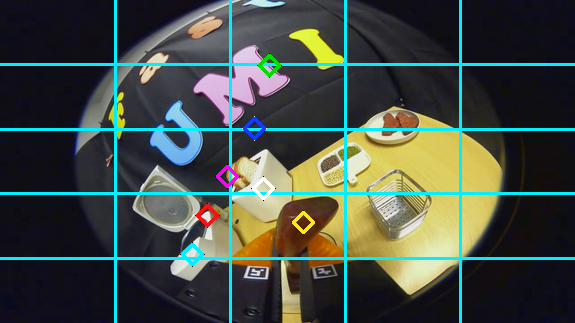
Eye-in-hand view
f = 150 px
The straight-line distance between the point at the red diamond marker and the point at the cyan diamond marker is 8.1 inches.
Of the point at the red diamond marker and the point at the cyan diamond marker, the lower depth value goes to the point at the cyan diamond marker.
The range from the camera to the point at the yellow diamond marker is 2.9 inches.
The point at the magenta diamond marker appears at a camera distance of 15.7 inches.
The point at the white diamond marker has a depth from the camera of 14.4 inches.
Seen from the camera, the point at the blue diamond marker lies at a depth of 24.1 inches.
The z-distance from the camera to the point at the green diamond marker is 18.5 inches.
